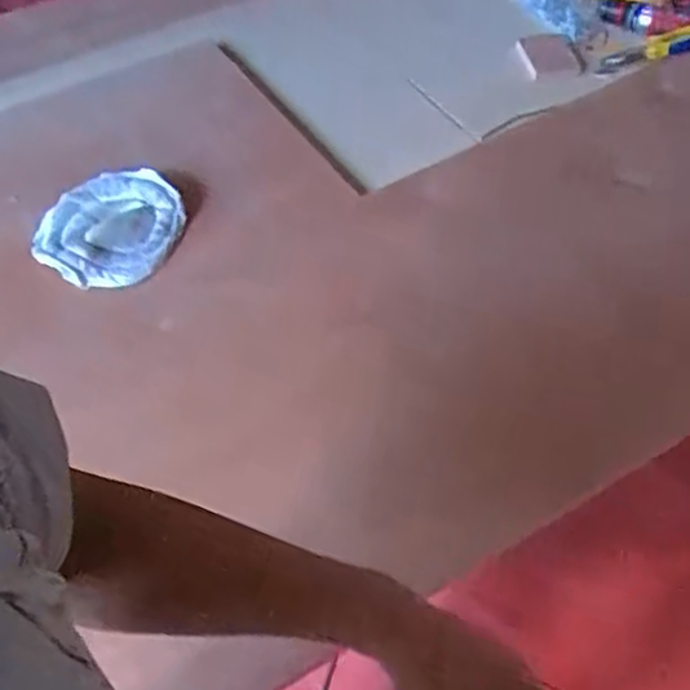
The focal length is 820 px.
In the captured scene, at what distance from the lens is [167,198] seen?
1070mm

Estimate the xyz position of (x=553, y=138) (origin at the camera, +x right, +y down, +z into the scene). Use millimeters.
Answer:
(276, -272, 1076)

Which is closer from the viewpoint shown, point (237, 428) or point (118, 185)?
point (237, 428)

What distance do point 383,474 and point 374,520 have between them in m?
0.05

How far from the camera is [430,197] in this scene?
1.09 meters

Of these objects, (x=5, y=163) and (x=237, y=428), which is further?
(x=5, y=163)

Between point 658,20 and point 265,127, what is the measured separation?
2.149 ft

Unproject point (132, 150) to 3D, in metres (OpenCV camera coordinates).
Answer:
(-0.339, -0.310, 1.295)

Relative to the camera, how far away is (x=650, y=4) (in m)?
1.28

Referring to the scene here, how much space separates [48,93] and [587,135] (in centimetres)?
88.5

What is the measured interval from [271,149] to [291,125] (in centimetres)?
4.5

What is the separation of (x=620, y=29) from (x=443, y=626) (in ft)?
3.75

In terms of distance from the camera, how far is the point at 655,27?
132.3cm

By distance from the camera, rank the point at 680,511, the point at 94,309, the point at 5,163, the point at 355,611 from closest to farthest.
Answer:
the point at 355,611
the point at 94,309
the point at 5,163
the point at 680,511

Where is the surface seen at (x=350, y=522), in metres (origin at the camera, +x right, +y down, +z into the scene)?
(0.006, 0.187, 0.865)

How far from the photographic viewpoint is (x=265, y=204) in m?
1.19

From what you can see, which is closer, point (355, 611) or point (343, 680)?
point (355, 611)

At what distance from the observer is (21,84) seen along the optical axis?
135.6cm

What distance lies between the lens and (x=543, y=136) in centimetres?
106.9

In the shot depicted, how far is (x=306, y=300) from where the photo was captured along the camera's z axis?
37.39 inches

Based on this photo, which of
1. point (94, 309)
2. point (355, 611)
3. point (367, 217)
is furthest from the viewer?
point (367, 217)

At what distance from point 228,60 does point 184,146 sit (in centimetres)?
16.3

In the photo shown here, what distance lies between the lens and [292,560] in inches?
22.93
